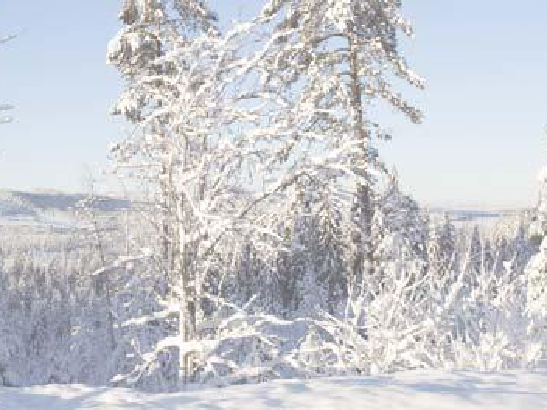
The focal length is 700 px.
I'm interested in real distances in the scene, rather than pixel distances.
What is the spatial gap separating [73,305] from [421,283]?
41.6m

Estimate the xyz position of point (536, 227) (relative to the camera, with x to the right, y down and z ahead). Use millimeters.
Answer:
(9455, 811, 25682)

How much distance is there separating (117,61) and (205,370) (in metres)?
7.59

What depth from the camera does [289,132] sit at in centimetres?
1085

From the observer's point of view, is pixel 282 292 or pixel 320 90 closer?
pixel 320 90

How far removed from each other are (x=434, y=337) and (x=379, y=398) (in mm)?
5180

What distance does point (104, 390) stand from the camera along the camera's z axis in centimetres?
650

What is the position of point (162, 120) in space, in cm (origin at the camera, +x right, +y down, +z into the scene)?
(-187, -143, 1163)

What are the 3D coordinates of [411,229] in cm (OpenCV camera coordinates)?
(592, 104, 3048)

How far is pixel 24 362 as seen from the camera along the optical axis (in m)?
29.0

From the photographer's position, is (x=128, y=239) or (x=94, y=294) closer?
(x=128, y=239)

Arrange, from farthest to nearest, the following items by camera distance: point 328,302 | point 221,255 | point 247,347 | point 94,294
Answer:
point 94,294
point 328,302
point 247,347
point 221,255

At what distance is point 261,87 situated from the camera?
11322 millimetres

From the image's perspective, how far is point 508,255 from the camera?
210 feet

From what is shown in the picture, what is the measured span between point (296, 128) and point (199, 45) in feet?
6.57

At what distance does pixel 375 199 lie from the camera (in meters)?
16.4

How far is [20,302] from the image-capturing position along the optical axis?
5123cm

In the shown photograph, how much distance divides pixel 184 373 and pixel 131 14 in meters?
8.46

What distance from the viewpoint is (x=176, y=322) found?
12.4 metres

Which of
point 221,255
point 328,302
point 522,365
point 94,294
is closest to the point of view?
point 522,365

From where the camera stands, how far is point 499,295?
10710 mm

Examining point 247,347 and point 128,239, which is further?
point 247,347

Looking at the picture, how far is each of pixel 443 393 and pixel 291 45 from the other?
6.96 m
